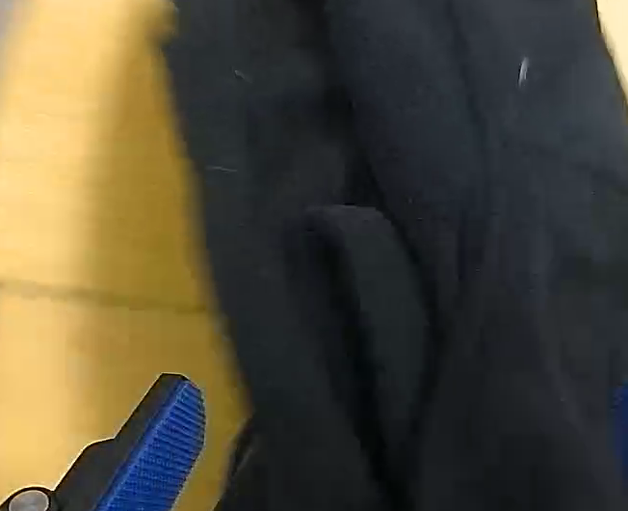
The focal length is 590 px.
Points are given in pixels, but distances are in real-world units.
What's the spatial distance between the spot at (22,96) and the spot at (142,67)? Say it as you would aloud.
sixty-six millimetres

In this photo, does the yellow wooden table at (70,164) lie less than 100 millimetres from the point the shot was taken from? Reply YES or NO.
NO

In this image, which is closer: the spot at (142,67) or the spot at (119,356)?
the spot at (119,356)

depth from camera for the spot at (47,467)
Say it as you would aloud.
two hundred ten millimetres

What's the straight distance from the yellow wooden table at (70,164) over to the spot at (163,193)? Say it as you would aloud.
forty-six millimetres

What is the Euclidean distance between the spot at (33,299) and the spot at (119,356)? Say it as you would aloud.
forty-four millimetres

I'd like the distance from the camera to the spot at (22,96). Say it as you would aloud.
two hundred fifty-one millimetres

